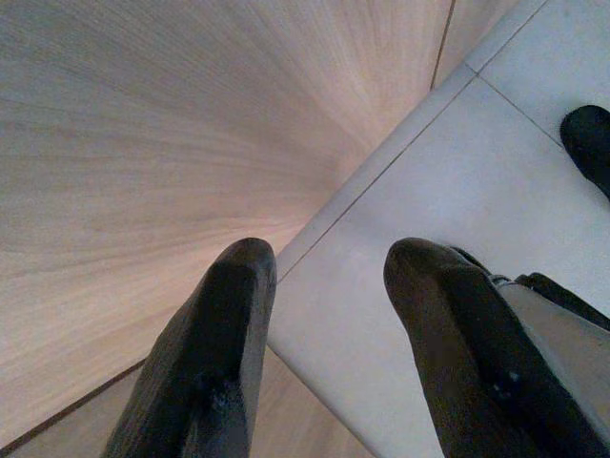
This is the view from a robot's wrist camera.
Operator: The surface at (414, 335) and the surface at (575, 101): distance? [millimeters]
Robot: 668
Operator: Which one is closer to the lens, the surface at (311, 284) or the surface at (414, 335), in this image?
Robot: surface at (414, 335)
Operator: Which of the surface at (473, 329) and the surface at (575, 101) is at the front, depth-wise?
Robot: surface at (473, 329)
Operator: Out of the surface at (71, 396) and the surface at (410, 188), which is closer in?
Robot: surface at (71, 396)
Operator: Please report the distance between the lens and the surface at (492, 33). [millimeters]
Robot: 606
